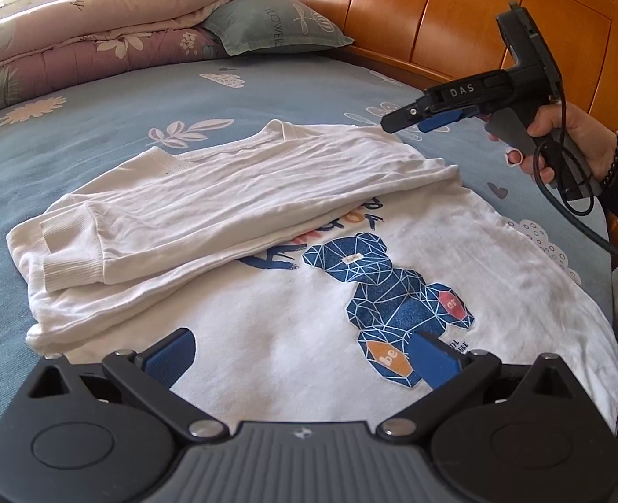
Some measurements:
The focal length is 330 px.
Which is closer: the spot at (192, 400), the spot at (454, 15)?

the spot at (192, 400)

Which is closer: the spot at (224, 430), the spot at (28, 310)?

the spot at (224, 430)

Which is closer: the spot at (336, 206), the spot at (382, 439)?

the spot at (382, 439)

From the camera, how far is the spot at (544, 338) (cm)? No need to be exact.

21 cm

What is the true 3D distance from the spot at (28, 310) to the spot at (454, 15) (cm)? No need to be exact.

103 cm

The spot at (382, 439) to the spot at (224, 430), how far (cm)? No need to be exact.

3 cm

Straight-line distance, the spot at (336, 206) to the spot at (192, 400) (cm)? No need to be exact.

19 cm

